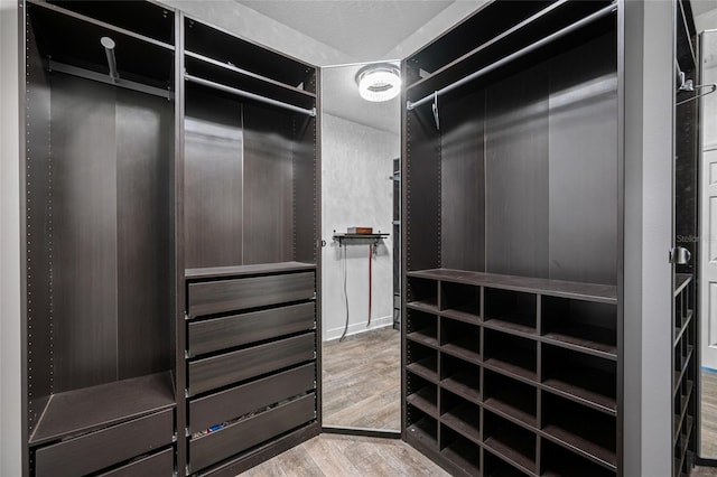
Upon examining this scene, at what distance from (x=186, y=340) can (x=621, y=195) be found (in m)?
1.99

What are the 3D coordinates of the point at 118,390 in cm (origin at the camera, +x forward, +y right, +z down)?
(169, -127, 80)

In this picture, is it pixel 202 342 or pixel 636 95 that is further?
pixel 202 342

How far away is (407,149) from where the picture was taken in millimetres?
2010

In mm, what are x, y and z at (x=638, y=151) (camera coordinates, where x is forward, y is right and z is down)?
(1307, 1140, -354)

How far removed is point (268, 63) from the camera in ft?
6.59

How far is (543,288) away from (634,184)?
554mm

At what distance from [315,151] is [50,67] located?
1368 millimetres

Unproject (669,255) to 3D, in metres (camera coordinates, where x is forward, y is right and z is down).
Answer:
(1.22, 1.18, 0.07)

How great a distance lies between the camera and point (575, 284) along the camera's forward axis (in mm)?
1468

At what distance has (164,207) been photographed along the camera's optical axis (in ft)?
6.23

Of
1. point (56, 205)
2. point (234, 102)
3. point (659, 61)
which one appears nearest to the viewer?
point (659, 61)

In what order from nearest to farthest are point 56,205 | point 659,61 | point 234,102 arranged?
point 659,61 → point 56,205 → point 234,102

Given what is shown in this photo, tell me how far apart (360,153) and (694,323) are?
210cm

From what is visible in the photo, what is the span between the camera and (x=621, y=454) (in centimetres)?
114

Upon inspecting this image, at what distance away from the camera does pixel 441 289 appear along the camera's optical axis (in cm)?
181

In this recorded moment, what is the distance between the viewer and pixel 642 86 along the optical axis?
1.30 m

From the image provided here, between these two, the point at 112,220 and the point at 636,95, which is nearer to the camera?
the point at 636,95

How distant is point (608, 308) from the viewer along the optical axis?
1.46m

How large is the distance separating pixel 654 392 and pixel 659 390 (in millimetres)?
19

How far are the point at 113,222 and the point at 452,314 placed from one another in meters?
1.92

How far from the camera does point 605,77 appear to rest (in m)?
1.45
